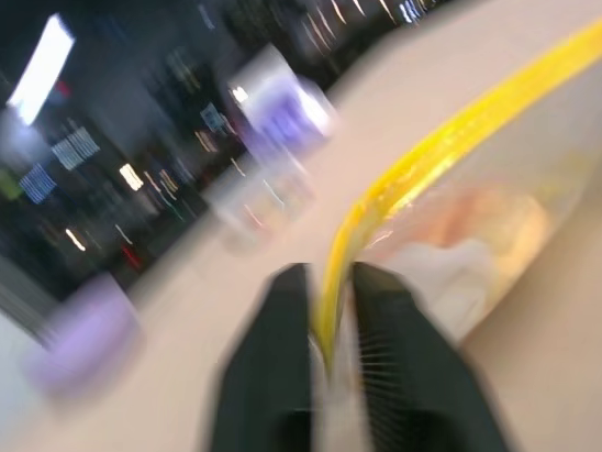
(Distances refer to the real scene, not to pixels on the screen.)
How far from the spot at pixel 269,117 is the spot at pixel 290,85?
About 0.057m.
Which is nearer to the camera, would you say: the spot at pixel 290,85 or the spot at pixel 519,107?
The spot at pixel 519,107.
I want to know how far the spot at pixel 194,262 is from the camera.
About 0.602m.
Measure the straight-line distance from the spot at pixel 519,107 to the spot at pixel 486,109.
About 0.007m.
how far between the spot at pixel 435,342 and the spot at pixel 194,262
About 0.558m.
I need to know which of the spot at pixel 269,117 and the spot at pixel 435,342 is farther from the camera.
The spot at pixel 269,117.
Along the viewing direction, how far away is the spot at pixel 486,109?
About 0.097m.
